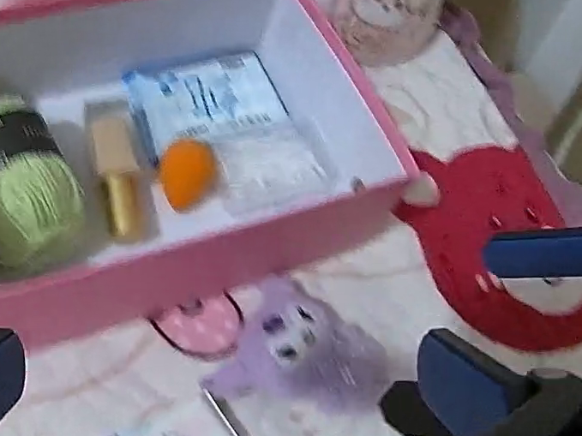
From the camera's view, which side of the purple plush toy should I push, right or left, to slide it toward the green yarn ball? Answer: right
Could the gripper sweep through the whole left half of the photo and hit the orange sponge? Answer: yes
Were the orange sponge swapped with the green yarn ball, would the orange sponge move toward the right side of the frame? Answer: no
